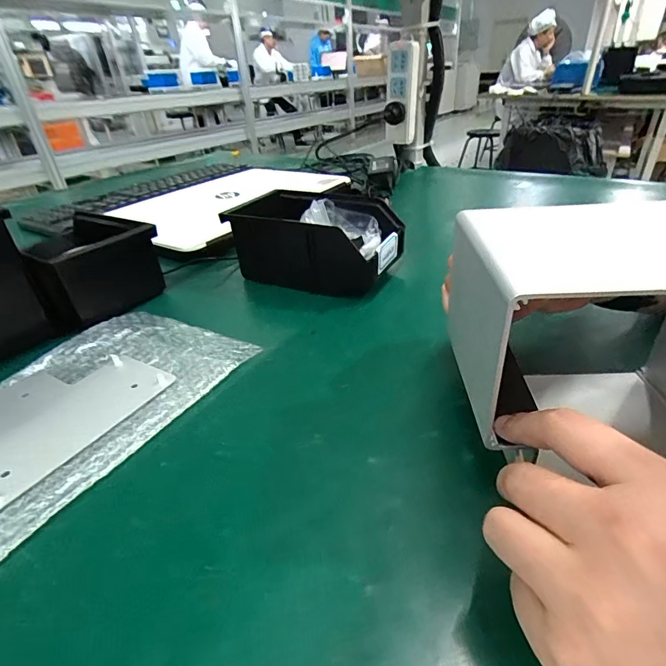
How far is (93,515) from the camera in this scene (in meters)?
0.232

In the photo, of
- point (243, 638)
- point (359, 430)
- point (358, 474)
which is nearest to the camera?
point (243, 638)

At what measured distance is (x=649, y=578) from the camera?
10.9cm

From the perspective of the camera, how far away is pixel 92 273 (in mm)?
375

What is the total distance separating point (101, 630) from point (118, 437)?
0.117 metres

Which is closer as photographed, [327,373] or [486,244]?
[486,244]

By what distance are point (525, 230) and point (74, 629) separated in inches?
11.98

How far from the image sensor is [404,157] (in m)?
0.843

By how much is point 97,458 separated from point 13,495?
1.70 inches

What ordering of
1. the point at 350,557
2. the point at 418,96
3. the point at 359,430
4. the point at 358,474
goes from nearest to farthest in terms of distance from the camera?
the point at 350,557
the point at 358,474
the point at 359,430
the point at 418,96

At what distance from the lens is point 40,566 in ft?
0.689

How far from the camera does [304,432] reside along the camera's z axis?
0.274 metres

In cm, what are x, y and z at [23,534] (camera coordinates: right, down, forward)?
(-16.1, 10.5, 22.1)

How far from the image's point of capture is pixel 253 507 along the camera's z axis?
23.1 cm

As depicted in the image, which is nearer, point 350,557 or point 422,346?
point 350,557

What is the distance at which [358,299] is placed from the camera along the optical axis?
16.19 inches

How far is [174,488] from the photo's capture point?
244 mm

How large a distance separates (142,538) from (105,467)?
0.057 metres

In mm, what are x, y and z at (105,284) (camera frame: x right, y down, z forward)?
(-212, -45, 392)

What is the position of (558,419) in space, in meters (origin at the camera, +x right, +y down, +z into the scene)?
(0.089, 0.034, 0.157)

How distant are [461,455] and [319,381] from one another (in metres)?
0.121

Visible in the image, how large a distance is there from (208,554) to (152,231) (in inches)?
12.33

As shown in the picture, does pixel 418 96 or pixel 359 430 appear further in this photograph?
pixel 418 96
